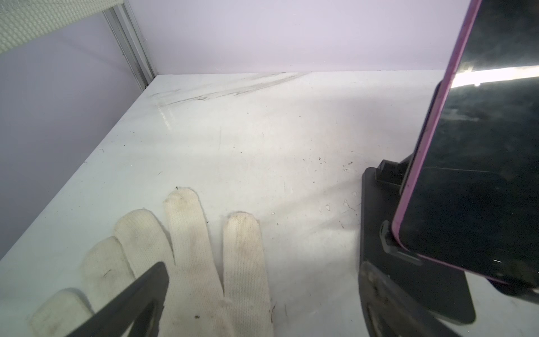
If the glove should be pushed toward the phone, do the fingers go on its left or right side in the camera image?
Left
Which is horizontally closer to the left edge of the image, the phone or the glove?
The glove
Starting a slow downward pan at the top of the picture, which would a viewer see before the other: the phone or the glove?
The phone
